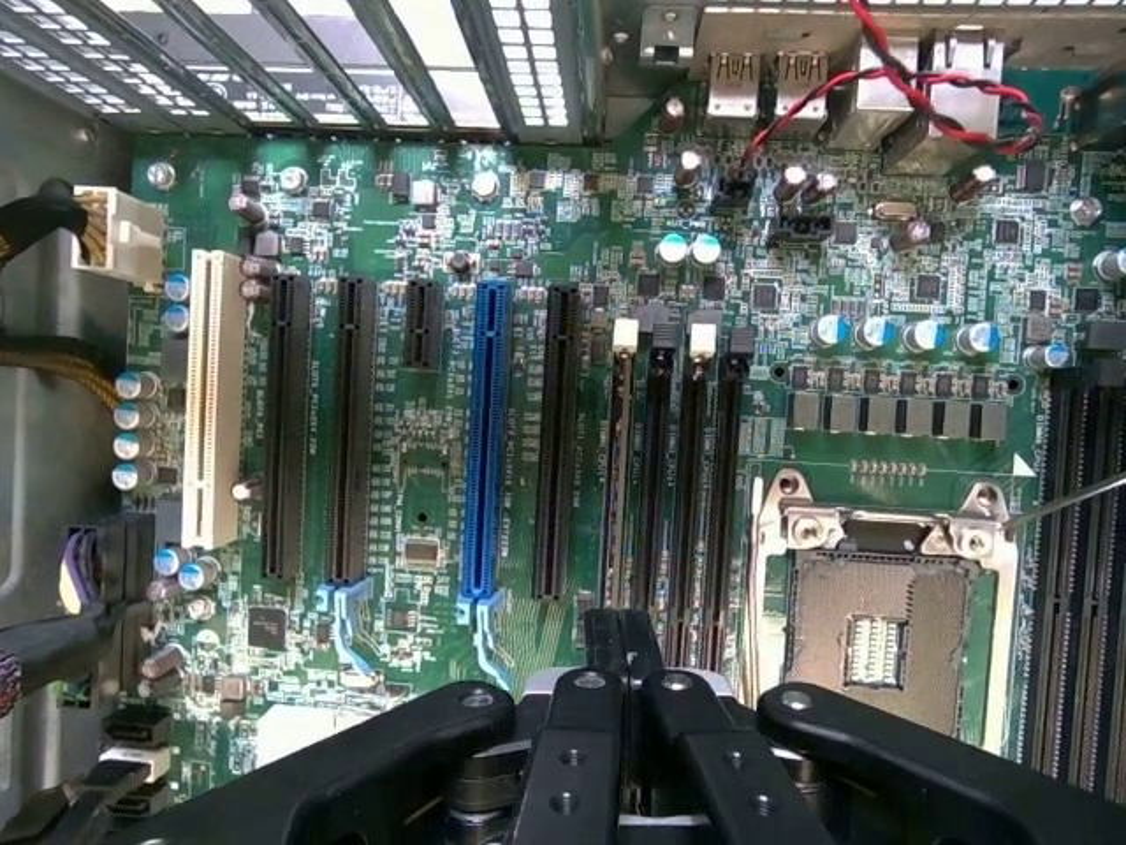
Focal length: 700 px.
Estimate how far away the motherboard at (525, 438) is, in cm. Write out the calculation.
Physical size: about 27.0 cm
Edges: (123, 458), (1050, 413)
Size in the image = sqrt((1050 - 123)^2 + (458 - 413)^2) = 928 px
Distance = focal length * physical size / size in the image = 700 * 27.0 / 928 = 20.4 cm
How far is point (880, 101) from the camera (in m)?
0.169
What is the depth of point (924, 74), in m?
0.133
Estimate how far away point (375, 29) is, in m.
0.145
